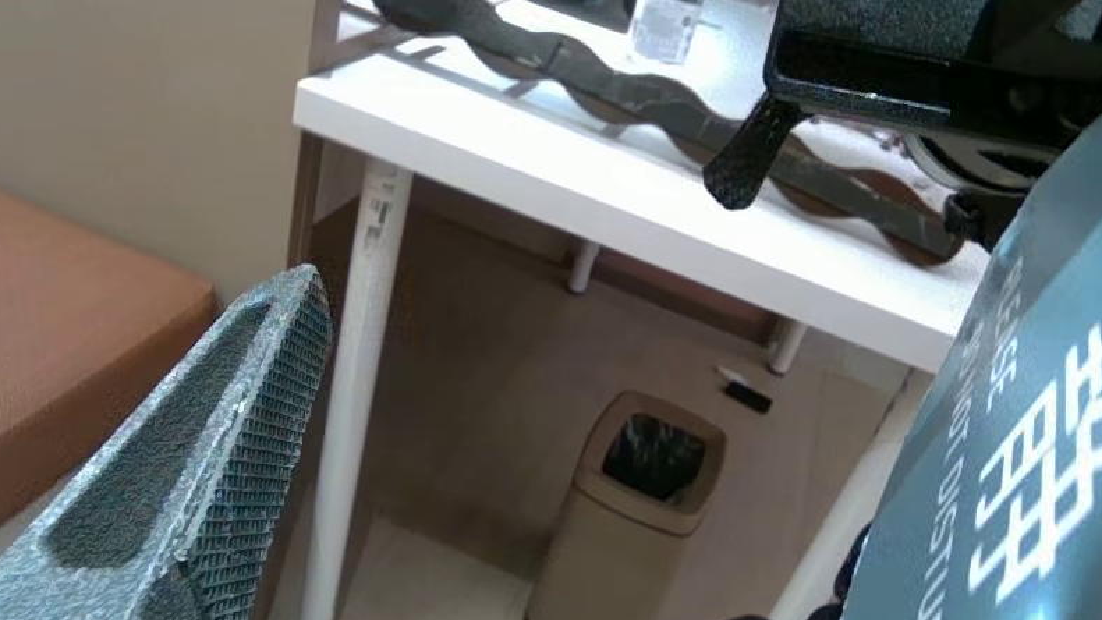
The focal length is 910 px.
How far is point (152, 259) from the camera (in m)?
0.785
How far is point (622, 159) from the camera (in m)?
0.715
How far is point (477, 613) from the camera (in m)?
1.173
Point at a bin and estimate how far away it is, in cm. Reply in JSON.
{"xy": [651, 460], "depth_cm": 117.9}
